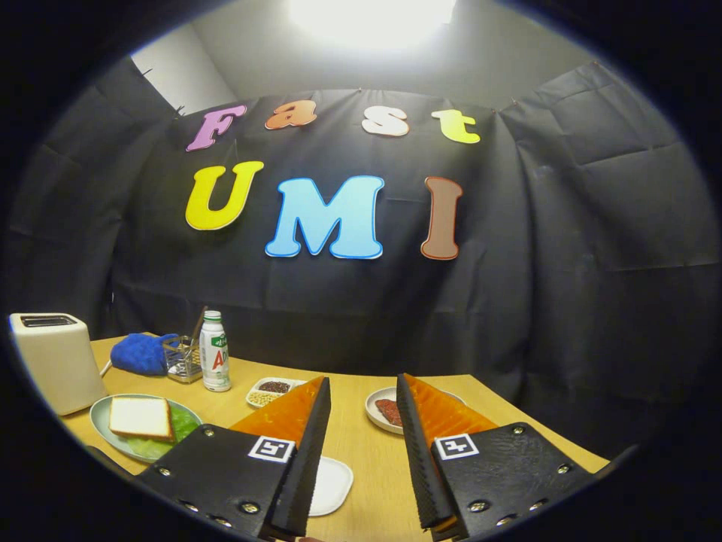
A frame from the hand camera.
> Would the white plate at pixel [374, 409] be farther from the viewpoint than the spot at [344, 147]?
no
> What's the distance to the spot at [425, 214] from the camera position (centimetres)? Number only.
70.9
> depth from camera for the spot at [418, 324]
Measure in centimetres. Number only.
67.7
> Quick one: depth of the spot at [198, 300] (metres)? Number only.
0.671
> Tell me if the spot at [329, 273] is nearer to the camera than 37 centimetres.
no
